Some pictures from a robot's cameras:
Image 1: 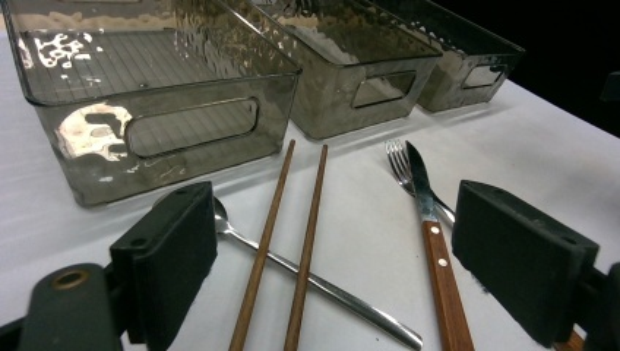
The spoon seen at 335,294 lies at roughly 18.7 cm from the camera.
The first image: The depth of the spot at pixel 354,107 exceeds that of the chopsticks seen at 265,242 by 9.5 cm.
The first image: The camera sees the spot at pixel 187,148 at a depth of 20.7 cm.
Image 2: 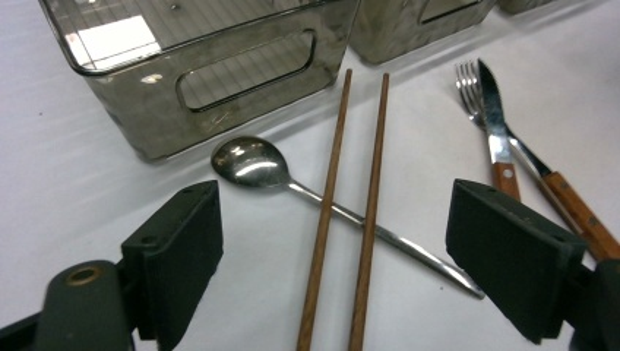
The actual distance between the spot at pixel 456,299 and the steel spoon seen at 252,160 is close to 14.7 cm.
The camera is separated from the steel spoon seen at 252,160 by 20.2 cm.
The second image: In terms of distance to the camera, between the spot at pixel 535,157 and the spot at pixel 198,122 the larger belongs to the spot at pixel 535,157.
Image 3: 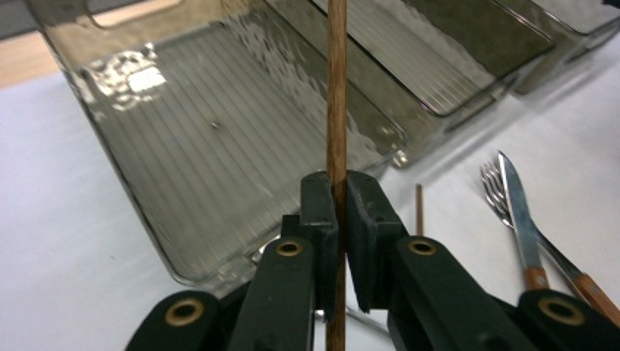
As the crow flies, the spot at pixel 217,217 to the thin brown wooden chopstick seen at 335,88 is 18.2 cm.
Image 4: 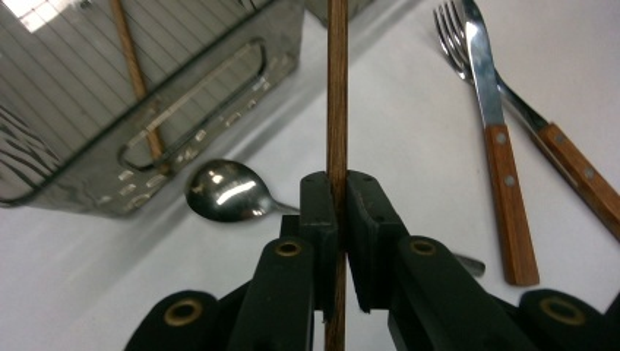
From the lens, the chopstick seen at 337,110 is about 8.5 cm away.
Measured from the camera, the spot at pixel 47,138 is 18.8 cm away.
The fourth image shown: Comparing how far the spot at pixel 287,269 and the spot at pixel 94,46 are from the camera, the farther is the spot at pixel 94,46.
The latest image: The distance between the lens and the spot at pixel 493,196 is 20.0 cm.
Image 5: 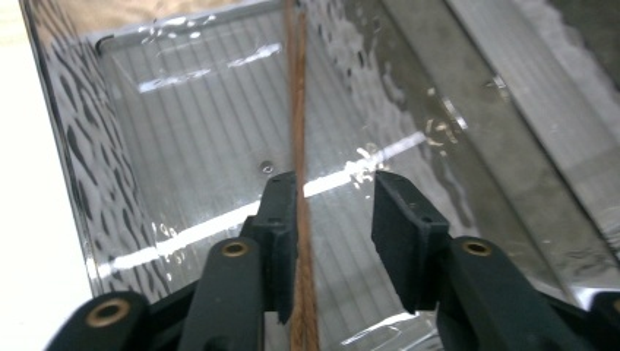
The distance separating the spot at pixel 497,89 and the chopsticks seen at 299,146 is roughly 11.4 cm.
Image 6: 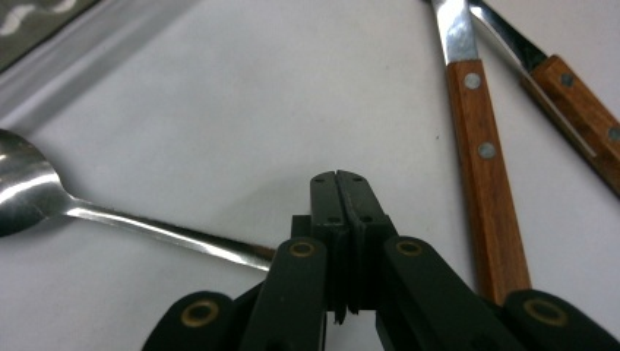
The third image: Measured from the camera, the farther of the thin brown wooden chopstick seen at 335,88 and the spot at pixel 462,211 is the spot at pixel 462,211.
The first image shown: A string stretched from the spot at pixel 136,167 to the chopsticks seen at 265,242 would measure 9.1 cm.
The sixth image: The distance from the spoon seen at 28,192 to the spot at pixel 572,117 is 19.9 cm.
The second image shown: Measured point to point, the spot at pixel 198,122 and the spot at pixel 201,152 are 2.5 cm apart.
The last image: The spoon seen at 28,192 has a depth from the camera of 10.5 cm.
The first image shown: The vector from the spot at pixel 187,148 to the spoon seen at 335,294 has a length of 13.1 cm.
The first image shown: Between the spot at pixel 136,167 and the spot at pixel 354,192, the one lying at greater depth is the spot at pixel 354,192.
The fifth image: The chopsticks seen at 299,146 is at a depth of 20.6 cm.
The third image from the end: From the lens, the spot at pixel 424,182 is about 20.1 cm away.
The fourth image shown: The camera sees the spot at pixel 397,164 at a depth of 20.3 cm.
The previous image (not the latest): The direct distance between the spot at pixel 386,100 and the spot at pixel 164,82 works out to 14.5 cm.
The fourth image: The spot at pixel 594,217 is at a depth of 20.4 cm.
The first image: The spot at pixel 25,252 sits 16.8 cm from the camera.
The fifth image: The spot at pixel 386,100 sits 18.4 cm from the camera.
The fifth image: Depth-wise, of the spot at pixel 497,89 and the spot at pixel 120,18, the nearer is the spot at pixel 497,89.
